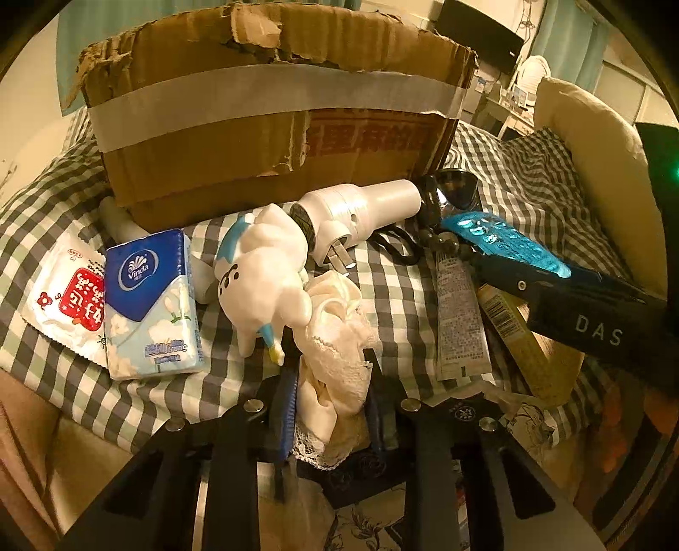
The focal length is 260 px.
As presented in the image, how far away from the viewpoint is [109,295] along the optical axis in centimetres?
9.9

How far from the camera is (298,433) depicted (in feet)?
0.283

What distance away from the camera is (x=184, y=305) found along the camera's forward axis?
0.110 metres

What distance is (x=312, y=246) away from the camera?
0.147 m

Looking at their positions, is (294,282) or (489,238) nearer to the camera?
(294,282)

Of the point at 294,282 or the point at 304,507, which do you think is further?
the point at 294,282

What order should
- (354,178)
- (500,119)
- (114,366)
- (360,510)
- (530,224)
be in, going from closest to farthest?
(360,510), (114,366), (354,178), (530,224), (500,119)

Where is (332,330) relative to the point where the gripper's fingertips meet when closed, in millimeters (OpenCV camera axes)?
(1, -19, -29)

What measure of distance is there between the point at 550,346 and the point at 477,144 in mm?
354

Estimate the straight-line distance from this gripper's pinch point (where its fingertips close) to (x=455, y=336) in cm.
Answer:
7.7

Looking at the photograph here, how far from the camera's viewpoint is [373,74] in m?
0.110

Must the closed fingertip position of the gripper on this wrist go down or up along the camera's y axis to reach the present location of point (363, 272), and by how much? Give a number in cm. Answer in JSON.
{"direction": "up", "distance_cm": 4.6}

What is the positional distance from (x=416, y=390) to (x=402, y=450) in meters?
0.071

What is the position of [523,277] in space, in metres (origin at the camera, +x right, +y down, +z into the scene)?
(0.097, -0.006, 0.104)

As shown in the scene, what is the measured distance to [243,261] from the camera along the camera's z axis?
10.6cm

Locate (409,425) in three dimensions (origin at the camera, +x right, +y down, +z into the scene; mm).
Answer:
(25, 41, 70)

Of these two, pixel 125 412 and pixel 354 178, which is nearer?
pixel 125 412

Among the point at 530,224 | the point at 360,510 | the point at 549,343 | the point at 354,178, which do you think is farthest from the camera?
the point at 530,224

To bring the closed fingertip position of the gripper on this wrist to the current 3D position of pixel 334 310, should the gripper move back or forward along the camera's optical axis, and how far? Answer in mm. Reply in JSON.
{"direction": "back", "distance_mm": 20}

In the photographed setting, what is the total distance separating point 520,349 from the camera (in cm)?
13.2

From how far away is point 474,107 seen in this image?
1.274 m

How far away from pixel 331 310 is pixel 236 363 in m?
0.057

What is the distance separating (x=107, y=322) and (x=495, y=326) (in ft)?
0.742

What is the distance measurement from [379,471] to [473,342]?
91 millimetres

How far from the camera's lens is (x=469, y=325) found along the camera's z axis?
139 millimetres

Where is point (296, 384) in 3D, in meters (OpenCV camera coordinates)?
(-0.012, 0.034, 0.091)

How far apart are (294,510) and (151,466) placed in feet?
0.212
